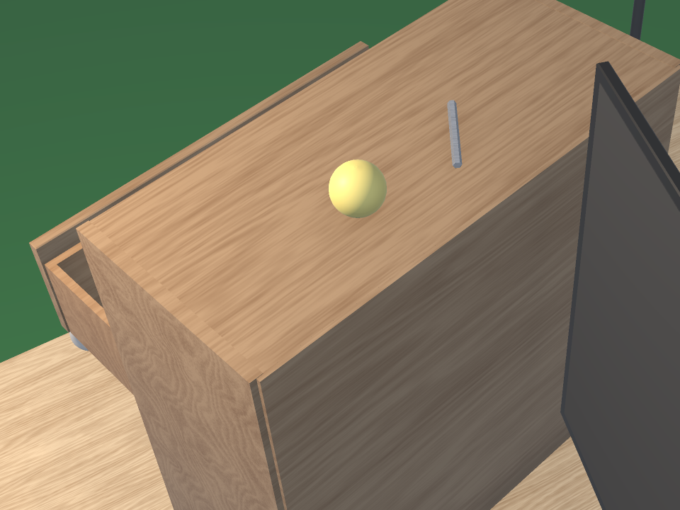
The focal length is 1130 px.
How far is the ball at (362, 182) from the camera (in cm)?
77.3
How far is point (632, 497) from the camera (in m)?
0.806
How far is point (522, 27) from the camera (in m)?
0.919
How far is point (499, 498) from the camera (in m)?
1.066
